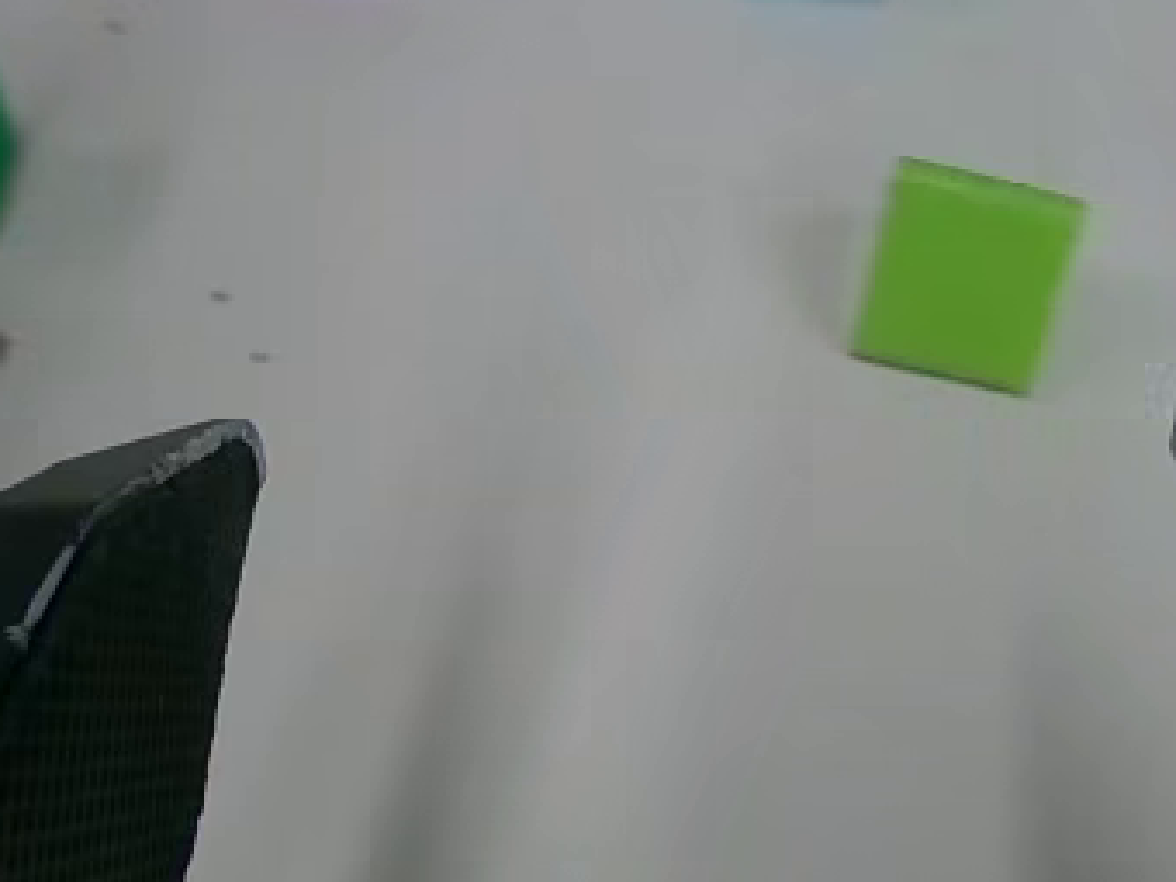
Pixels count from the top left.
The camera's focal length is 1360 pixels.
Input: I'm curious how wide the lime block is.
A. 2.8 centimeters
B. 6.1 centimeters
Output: A
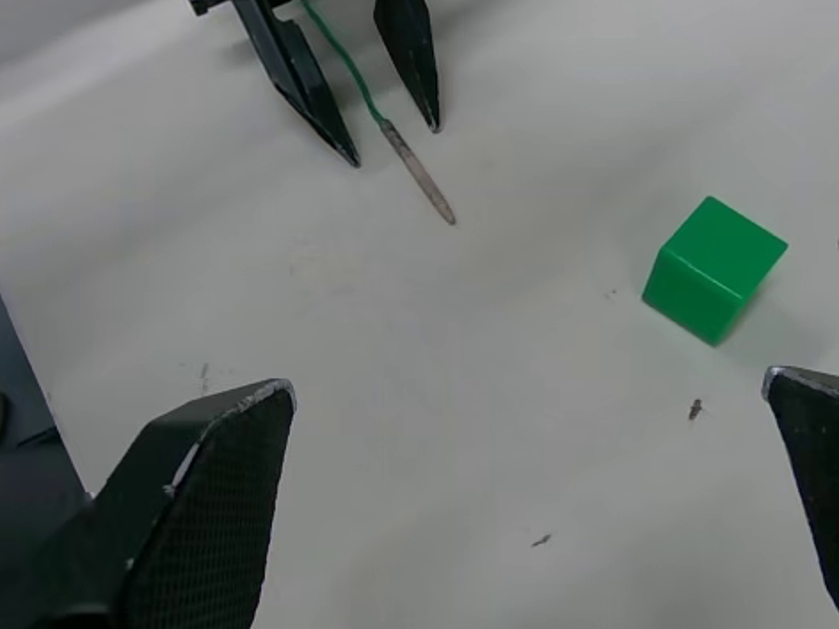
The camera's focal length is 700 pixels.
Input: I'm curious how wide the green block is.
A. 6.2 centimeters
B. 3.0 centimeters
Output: B
